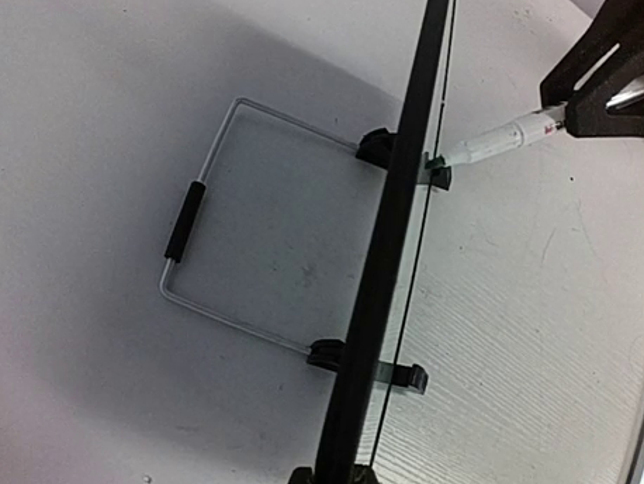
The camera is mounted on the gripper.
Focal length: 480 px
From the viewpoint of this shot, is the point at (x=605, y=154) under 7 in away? No
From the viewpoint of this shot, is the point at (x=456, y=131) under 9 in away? No
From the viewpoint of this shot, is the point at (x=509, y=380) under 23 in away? Yes
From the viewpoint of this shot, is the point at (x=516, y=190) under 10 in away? No
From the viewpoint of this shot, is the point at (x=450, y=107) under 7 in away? No
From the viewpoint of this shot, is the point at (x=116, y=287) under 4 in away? No
